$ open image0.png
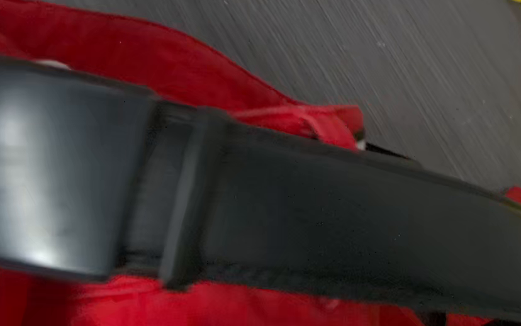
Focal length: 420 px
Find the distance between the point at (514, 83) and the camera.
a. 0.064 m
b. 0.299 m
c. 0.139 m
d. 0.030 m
b
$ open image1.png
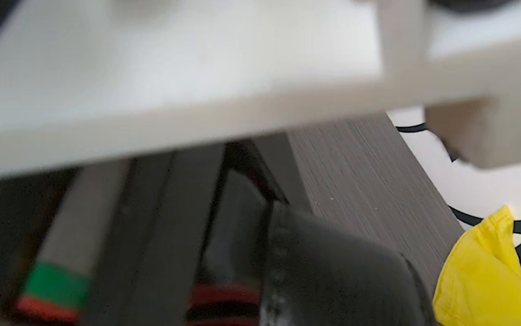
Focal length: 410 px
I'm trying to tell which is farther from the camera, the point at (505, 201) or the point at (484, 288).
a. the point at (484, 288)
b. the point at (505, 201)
b
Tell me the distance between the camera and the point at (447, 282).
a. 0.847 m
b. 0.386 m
b
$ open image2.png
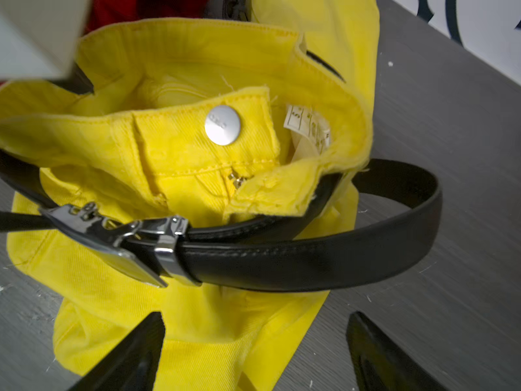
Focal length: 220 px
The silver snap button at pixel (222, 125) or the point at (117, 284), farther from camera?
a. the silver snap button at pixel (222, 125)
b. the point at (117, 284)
b
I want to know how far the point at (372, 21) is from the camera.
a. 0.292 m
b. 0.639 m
a
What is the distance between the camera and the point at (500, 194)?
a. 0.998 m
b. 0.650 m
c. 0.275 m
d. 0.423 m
c
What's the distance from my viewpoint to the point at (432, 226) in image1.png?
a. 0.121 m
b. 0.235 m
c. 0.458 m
c
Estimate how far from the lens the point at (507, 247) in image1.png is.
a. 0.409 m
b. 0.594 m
a
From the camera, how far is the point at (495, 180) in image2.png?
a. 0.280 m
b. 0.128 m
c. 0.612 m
a
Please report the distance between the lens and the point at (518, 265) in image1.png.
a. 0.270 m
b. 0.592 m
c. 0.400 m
c
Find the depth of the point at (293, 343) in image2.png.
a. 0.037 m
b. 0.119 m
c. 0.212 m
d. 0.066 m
c
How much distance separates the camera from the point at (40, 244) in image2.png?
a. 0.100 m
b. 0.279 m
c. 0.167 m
c
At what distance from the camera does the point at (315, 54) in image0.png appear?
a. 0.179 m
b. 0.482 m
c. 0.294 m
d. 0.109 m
c
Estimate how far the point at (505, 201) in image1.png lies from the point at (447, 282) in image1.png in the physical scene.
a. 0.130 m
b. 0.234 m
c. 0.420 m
a
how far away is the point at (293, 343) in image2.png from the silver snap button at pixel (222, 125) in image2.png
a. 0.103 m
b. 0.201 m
b
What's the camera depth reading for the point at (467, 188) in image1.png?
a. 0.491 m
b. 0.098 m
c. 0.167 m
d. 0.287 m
a
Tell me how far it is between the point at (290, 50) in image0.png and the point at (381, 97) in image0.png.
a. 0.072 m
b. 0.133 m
a
